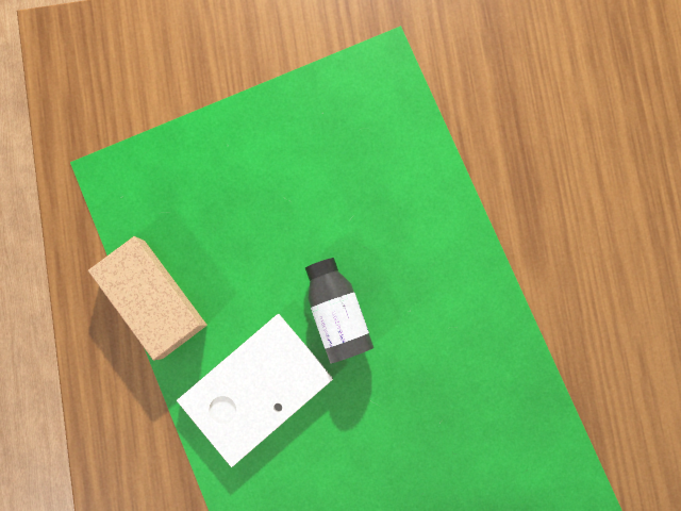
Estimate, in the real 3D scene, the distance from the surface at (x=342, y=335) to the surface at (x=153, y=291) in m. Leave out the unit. 0.18
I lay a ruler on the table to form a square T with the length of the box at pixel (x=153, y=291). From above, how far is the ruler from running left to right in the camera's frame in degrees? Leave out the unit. 42
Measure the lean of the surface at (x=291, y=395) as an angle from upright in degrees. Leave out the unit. 90
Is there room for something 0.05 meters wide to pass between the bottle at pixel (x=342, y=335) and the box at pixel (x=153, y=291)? Yes
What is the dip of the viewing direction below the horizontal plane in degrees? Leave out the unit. 84
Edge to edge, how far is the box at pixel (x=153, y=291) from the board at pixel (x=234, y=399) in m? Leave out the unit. 0.04
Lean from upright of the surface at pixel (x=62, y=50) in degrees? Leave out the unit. 90
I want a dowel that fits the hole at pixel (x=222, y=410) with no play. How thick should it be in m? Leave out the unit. 0.03
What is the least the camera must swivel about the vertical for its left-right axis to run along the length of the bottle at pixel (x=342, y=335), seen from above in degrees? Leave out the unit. 70
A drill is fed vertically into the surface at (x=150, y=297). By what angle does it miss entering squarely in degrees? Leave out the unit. 0
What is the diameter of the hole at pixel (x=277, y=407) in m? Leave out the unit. 0.01
